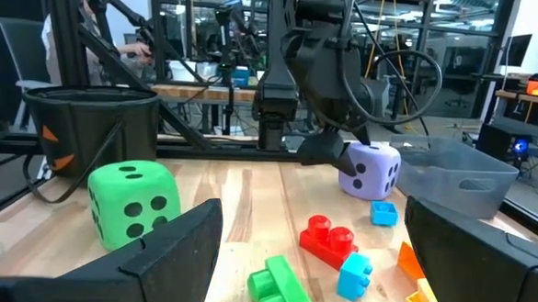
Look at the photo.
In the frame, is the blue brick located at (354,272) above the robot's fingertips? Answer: No.
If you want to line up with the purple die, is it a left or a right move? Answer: To grasp the purple die, the jaws have to slide right.
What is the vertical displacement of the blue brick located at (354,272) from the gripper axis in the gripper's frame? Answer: The up/down move of the end effector in its own frame that lines it up with the blue brick located at (354,272) is 140 mm down.
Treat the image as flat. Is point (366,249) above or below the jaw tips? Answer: Point (366,249) appears below the jaw tips in the image.
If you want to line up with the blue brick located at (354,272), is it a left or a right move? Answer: To line up with the blue brick located at (354,272), the gripper must shift right.
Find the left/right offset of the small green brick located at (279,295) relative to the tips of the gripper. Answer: Lining my fingers up with the small green brick located at (279,295) takes a sideways move of 22 mm left.
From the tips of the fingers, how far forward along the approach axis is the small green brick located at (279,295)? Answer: Looking down the gripper's axis, the fingertips are behind the small green brick located at (279,295) by 101 mm.
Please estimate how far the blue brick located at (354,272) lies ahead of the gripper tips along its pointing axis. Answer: The approach-axis offset between the TCP and the blue brick located at (354,272) is 130 mm.
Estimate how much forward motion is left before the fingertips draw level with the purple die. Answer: Along where the gripper points, the separation between its tips and the purple die is 344 mm.
